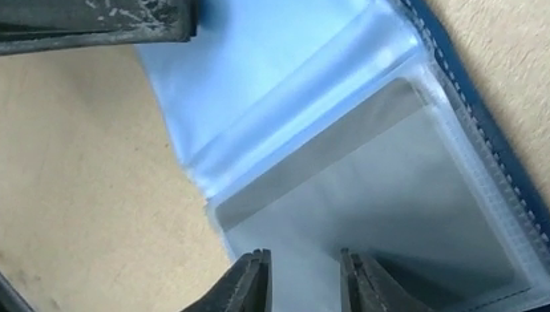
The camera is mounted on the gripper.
Which is at less depth: point (x=112, y=28) or point (x=528, y=64)?
Options: point (x=112, y=28) | point (x=528, y=64)
=> point (x=528, y=64)
Which is at less depth: point (x=510, y=158) or point (x=302, y=264)?
Options: point (x=302, y=264) | point (x=510, y=158)
=> point (x=510, y=158)
Which is at less depth: point (x=336, y=82) or point (x=60, y=247)?
Options: point (x=60, y=247) | point (x=336, y=82)
=> point (x=336, y=82)
How far does the camera sit from point (x=533, y=67)?
Options: 22.9 cm | 12.3 cm | 6.6 cm | 42.6 cm
=> 12.3 cm
What is the true 3D distance from point (x=533, y=67) to point (x=336, y=82)?
Options: 18.2 cm | 4.8 cm | 9.4 cm | 2.5 cm
=> 4.8 cm
Based on this photo, what's the distance between point (x=112, y=28) and point (x=510, y=158)?
Options: 11.3 cm | 19.4 cm | 33.4 cm
=> 11.3 cm
